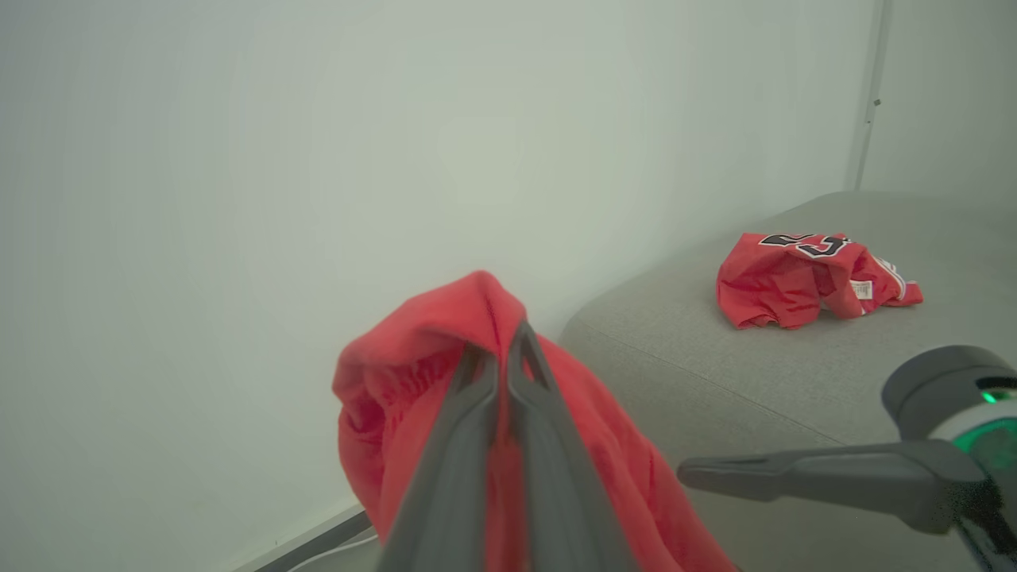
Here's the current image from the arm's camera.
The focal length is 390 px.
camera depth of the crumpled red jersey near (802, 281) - 45.4 cm.
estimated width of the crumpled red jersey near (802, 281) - 9.2 cm.
